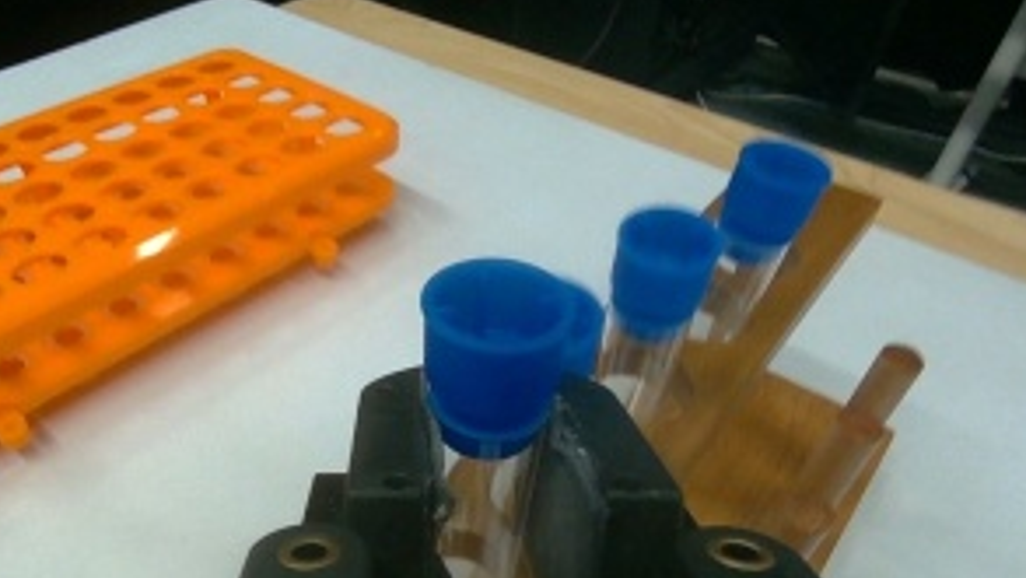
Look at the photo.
Which horizontal direction in the frame leads the blue cap near (495, 303) to the blue-capped tube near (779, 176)?
A) left B) right
Answer:
B
Pick the blue-capped tube as your reference: is the orange plastic rack near (5, 260) to the left or to the right in the frame?
A) left B) right
Answer:
A
When the blue cap near (495, 303) is moved over to the blue-capped tube, does it end up farther from the camera or closer to it?
A) closer B) farther
Answer:
B
Vertically in the frame, which direction is the blue-capped tube from the blue cap near (495, 303): down or up?
A) up B) down
Answer:
A
Suppose the orange plastic rack near (5, 260) doesn't move. Would the blue cap near (495, 303) have to travel farther from the camera or closer to the camera to reach it?
A) farther B) closer
Answer:
A
Can you tell me if the blue cap near (495, 303) is too wide for a gripper that opens to 3 cm?
A) Yes B) No
Answer:
B
